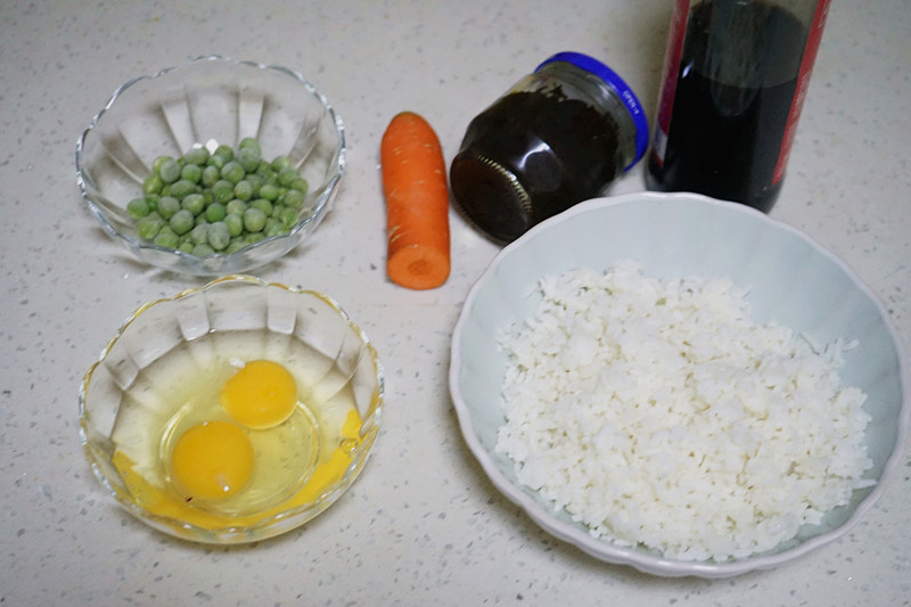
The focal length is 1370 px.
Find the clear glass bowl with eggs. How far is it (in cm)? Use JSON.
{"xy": [232, 409], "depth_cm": 62.3}
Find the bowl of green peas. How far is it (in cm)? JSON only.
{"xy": [211, 165], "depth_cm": 70.1}
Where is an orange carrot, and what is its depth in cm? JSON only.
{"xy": [416, 203], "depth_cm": 67.5}
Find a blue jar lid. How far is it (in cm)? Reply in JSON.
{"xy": [617, 89], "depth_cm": 66.6}
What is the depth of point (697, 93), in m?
0.629
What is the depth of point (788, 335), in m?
0.635
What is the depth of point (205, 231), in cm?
66.7
